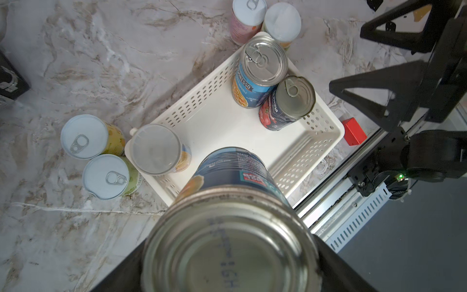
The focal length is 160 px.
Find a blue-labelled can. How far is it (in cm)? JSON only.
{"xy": [261, 70], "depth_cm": 28.5}
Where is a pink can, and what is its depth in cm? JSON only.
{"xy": [247, 18], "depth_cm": 34.3}
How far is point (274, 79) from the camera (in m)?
0.286
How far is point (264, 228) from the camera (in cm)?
6.7
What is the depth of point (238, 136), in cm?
37.9
